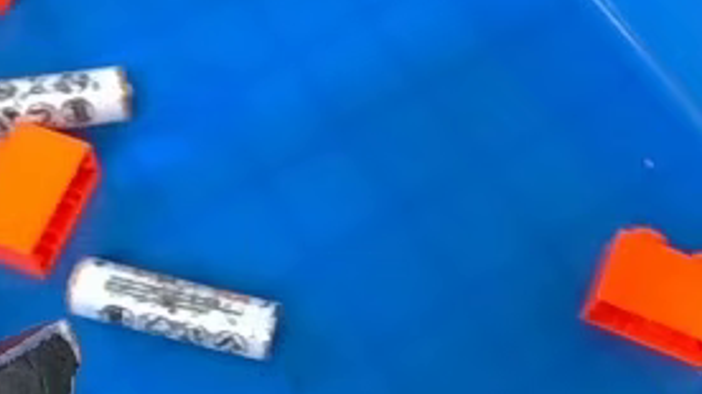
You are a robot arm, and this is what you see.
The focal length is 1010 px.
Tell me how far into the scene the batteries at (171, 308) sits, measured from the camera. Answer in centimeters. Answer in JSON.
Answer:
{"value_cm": 21.5}
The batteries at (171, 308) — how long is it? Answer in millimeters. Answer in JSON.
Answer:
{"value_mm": 45}
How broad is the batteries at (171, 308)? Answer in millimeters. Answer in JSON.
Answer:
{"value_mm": 13}
